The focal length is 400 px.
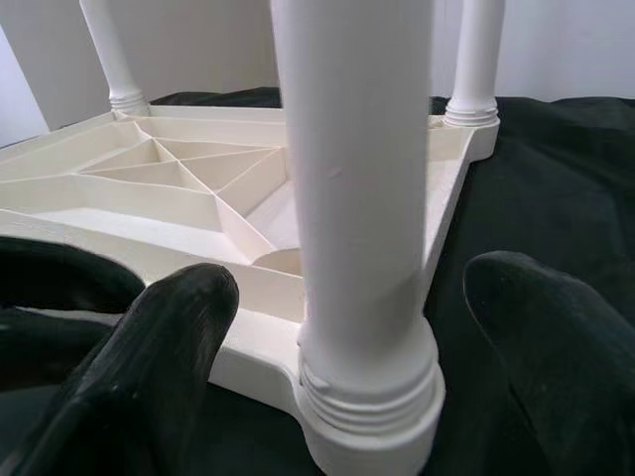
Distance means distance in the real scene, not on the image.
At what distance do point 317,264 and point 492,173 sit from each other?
32.0 centimetres

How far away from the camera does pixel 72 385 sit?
0.06 metres

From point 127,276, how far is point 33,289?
0.03 metres

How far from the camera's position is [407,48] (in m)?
0.07

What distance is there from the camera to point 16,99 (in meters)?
0.76

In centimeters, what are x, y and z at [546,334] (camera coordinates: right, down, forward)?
(4.1, 1.8, 7.1)

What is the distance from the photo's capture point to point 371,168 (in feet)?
0.26

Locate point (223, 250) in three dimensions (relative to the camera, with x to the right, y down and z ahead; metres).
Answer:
(-0.061, 0.011, 0.263)

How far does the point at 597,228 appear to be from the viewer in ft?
0.90

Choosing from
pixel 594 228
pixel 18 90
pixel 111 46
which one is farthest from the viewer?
pixel 18 90

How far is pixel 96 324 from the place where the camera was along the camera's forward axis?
0.12 metres

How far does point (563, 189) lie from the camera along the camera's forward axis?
0.33 m

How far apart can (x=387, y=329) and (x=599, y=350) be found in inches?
1.83

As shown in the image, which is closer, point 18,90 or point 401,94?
point 401,94

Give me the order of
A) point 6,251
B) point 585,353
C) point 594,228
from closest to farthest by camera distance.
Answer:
1. point 585,353
2. point 6,251
3. point 594,228

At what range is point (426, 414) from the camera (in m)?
0.11

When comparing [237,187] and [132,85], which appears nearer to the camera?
[237,187]

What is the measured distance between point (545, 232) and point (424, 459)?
0.20m

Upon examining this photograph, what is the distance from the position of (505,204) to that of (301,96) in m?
0.28

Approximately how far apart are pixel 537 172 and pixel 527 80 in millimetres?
214

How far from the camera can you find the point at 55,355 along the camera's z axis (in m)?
0.11

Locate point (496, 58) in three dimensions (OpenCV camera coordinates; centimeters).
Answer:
(14.8, -14.5, 32.8)

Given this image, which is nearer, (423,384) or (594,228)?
(423,384)
